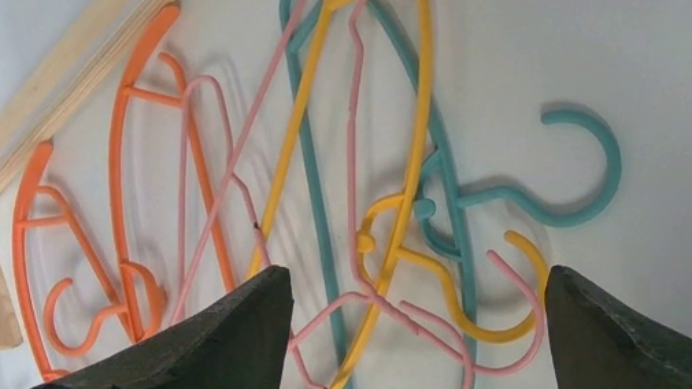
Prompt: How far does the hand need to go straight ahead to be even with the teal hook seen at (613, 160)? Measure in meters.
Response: 0.118 m

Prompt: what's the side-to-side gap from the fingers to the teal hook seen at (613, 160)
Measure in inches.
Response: right by 3.7 in

